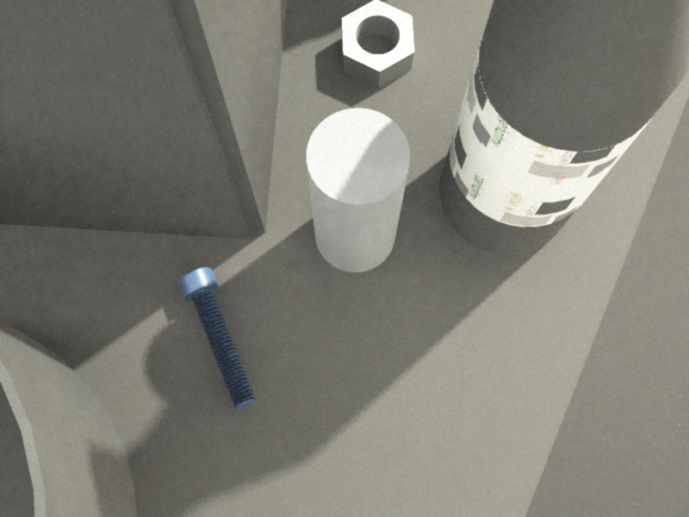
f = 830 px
the bolt at <217, 333> depth value ... 34.7 centimeters.
the point at <618, 371> depth value ... 118.2 centimeters.
the nut at <378, 25> depth value ... 39.0 centimeters.
the point at <172, 226> depth value ... 35.9 centimeters.
the point at <668, 239> depth value ... 123.5 centimeters.
the cylinder at <356, 187> depth value ... 28.2 centimeters.
the point at <125, 208> observed depth ... 33.9 centimeters.
